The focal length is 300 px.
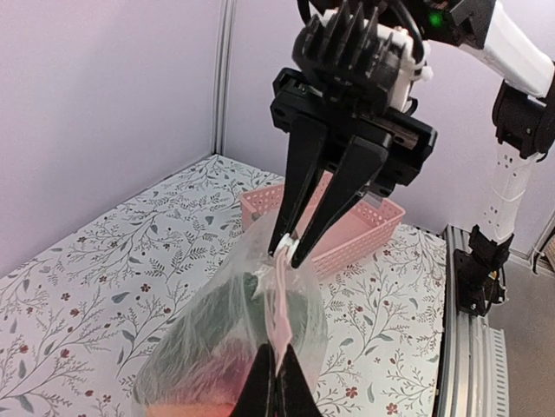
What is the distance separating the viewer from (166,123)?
0.695 metres

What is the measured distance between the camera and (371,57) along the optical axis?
2.94 inches

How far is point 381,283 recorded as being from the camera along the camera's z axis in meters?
0.514

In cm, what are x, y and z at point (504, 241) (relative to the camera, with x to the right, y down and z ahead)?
(41.2, 6.5, 41.9)

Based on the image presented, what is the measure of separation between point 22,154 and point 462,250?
941mm

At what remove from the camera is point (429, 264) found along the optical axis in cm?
57.3

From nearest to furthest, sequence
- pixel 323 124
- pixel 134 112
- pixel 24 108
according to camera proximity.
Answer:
pixel 323 124, pixel 24 108, pixel 134 112

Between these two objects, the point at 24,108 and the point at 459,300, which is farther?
the point at 459,300

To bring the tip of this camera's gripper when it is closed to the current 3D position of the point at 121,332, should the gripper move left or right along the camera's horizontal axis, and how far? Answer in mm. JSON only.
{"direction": "left", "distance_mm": 221}

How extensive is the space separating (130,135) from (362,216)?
0.565 meters

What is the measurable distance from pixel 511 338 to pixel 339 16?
24.81 inches

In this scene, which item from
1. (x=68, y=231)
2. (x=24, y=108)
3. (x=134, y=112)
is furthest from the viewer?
(x=134, y=112)

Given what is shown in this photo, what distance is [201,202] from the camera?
66.2 cm

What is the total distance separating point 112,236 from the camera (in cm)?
52.2

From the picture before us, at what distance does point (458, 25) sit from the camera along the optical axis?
0.160 m

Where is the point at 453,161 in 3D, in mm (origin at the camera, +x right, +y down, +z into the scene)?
(451, -110, 647)

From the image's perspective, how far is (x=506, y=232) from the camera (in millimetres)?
409

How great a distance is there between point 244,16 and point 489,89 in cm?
65.9

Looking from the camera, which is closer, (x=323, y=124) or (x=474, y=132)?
(x=323, y=124)

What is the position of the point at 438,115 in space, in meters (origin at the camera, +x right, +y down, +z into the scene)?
(0.394, -0.213, 0.617)

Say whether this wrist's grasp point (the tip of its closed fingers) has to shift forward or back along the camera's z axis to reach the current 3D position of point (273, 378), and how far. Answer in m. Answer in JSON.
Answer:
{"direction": "back", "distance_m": 0.020}

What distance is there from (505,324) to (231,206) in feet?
2.133

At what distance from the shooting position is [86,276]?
1.409 ft

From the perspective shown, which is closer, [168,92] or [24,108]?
[24,108]

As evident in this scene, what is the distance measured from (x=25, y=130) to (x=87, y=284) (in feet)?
0.931

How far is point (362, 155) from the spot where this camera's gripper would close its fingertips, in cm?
10.4

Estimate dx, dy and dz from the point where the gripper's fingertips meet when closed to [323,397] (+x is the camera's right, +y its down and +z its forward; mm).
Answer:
(63, 198, 232)
